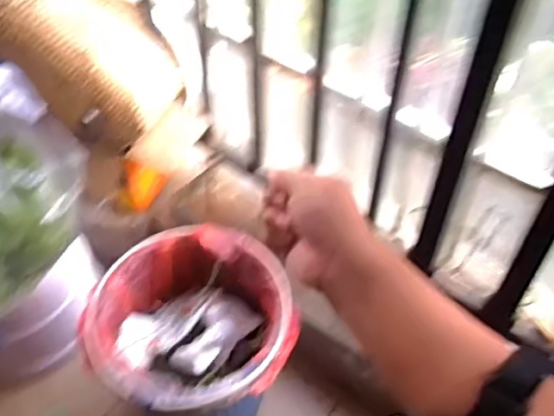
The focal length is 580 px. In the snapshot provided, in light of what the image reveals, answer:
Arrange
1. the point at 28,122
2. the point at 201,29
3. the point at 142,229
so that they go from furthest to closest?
1. the point at 142,229
2. the point at 201,29
3. the point at 28,122

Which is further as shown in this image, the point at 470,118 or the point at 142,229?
the point at 142,229

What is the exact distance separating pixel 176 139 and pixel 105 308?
42.2 cm

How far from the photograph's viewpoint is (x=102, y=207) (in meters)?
1.214

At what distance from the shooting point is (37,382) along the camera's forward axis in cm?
111.1

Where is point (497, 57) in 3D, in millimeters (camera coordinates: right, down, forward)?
(259, -177, 659)

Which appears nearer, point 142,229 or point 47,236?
point 47,236

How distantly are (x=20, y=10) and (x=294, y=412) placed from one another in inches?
32.41

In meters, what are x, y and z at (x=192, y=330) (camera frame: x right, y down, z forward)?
(-0.132, 0.190, 0.931)

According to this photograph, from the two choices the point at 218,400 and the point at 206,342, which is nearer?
the point at 218,400

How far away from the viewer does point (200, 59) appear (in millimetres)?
1128

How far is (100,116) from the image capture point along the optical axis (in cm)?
98.0

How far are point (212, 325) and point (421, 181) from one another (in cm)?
47.7

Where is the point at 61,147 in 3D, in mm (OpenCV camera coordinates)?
(-315, -91, 852)

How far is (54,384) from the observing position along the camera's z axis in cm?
111.0

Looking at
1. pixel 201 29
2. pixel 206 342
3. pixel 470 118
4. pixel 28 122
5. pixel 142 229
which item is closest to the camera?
pixel 470 118

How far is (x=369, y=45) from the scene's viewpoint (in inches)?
37.66

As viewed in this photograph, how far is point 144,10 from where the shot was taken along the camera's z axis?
3.693 feet

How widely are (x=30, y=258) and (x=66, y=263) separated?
0.184 m

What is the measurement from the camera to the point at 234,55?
1075 millimetres

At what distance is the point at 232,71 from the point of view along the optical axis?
1096 millimetres

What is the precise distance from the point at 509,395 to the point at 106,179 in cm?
98.4

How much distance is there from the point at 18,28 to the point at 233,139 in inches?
17.32
